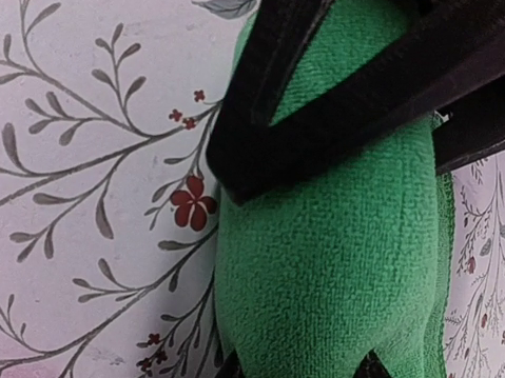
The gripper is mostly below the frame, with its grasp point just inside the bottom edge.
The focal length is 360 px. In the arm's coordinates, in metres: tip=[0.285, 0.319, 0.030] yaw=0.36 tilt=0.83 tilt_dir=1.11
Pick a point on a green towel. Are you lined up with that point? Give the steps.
Green towel: at (333, 263)
Going straight down, the gripper lands at: (301, 363)
Error right in the image ~ -0.009 m (as if seen from straight overhead; perspective puts the point's pixel right of the landing spot)
Error up in the image ~ 0.033 m
Image right, in the arm's axes = (cos(yaw), sin(yaw)) = (cos(0.36), sin(0.36)) = (0.936, 0.352)
Image up, in the arm's axes = (-sin(yaw), cos(yaw)) = (-0.352, 0.936)
Move = error right * image right + error up * image up = -0.009 * (0.936, 0.352) + 0.033 * (-0.352, 0.936) = (-0.020, 0.028) m
New position = tip + move = (0.285, 0.319) + (-0.020, 0.028) = (0.265, 0.347) m
Length of the move = sqrt((-0.020)**2 + 0.028**2) = 0.034 m
Lined up (within 0.02 m)? 0.034 >= 0.02, so no
